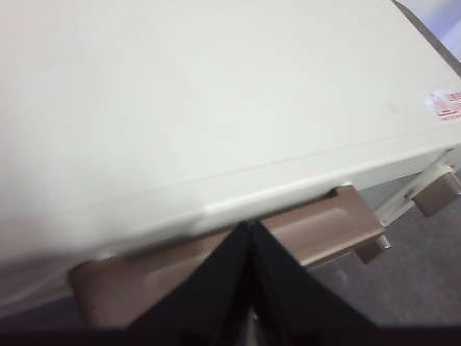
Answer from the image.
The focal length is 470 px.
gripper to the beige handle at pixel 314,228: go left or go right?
Right
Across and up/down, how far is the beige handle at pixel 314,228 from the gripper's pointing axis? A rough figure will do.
Right by 3 centimeters, then down by 3 centimeters
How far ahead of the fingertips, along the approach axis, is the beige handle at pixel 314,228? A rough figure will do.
About 7 centimeters
